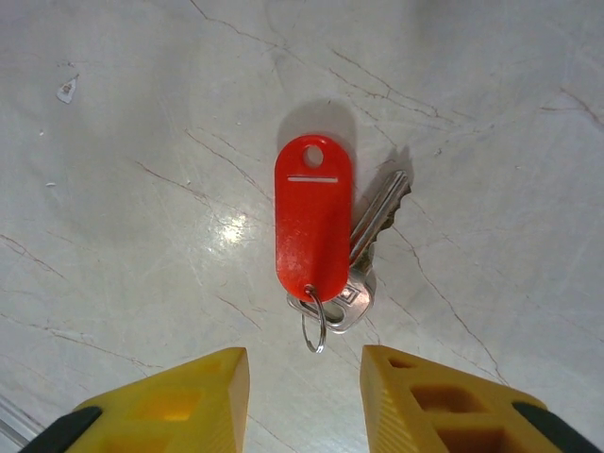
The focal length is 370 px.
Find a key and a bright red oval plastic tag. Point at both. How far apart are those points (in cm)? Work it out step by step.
Key: pixel (344, 310), depth ≈ 11.4 cm
Bright red oval plastic tag: pixel (313, 195), depth ≈ 10.1 cm
Difference across the image ≈ 3.6 cm
Depth difference = 11.4 - 10.1 = 1.3 cm
Distance = √(difference across the image² + depth difference²) = √(3.6² + 1.3²) = 3.8 cm
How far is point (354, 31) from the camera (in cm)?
9.0
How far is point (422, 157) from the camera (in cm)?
9.5
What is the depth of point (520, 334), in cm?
10.3
